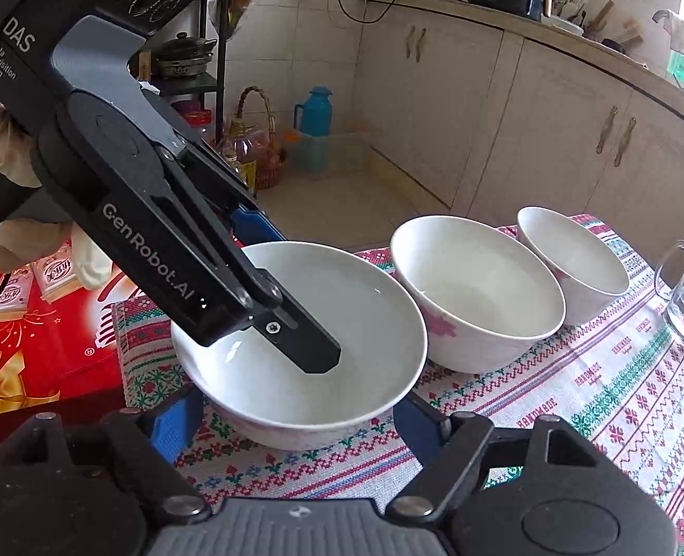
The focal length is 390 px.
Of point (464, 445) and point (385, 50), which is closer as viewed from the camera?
point (464, 445)

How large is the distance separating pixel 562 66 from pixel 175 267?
1.150 metres

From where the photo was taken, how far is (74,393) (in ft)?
0.890

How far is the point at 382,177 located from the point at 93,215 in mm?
1643

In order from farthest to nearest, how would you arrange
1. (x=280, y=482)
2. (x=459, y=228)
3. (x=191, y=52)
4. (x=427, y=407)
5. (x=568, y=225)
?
(x=191, y=52) > (x=568, y=225) > (x=459, y=228) > (x=280, y=482) > (x=427, y=407)

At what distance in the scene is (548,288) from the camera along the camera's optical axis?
222mm

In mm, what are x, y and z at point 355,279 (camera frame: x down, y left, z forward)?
(1, -7, 196)

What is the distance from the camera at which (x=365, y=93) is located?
1626 mm

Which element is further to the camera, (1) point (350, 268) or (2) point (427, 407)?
(1) point (350, 268)

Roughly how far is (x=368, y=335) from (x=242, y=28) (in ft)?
5.107

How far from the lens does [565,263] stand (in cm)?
30.6

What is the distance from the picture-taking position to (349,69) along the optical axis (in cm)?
159.4

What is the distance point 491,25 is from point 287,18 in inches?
32.51

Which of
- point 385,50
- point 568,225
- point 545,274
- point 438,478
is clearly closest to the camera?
point 438,478

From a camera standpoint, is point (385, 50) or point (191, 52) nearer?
point (191, 52)

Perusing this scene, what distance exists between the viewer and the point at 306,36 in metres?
1.416

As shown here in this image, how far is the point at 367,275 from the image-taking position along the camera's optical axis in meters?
0.194

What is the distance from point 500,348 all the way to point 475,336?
0.057 feet

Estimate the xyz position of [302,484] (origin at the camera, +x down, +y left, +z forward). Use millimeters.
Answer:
(91, 16, 153)

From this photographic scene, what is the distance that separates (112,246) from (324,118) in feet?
5.078

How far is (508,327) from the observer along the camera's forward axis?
233mm

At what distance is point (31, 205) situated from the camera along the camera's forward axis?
0.114 metres

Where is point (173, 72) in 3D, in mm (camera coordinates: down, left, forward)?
(-728, 560, 1122)
